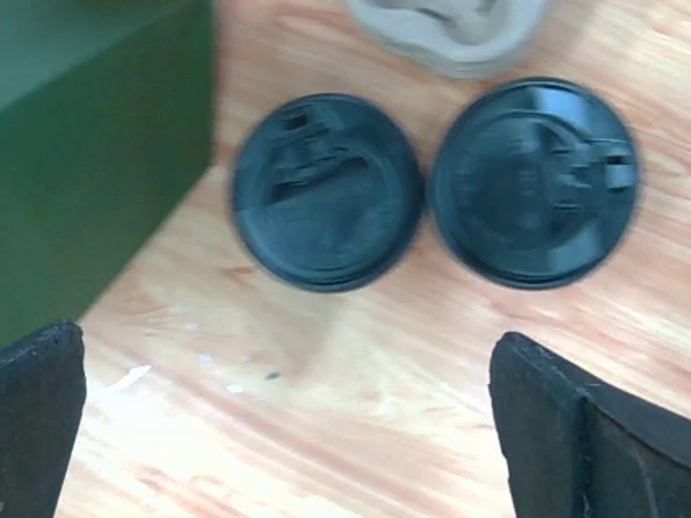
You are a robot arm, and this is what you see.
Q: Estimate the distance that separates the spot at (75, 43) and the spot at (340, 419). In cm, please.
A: 25.4
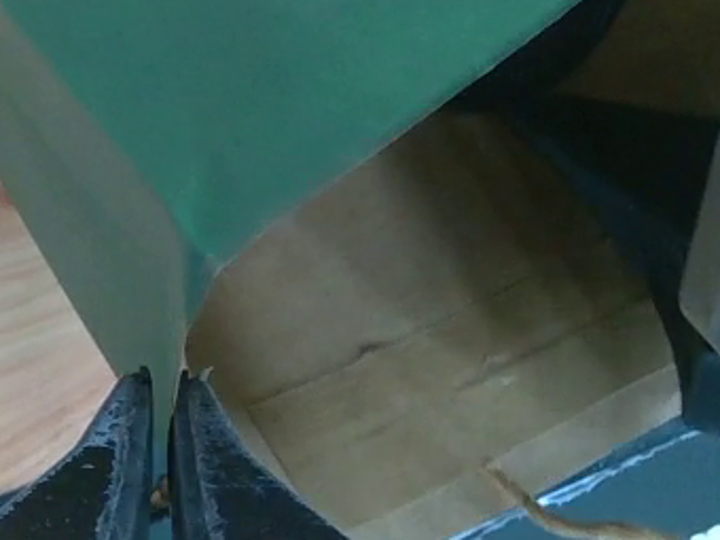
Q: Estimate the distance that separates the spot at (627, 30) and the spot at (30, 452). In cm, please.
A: 26.5
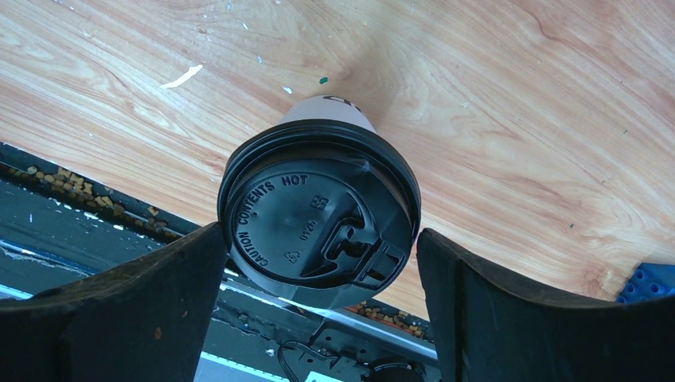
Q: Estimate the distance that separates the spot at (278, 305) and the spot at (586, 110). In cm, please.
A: 30.2
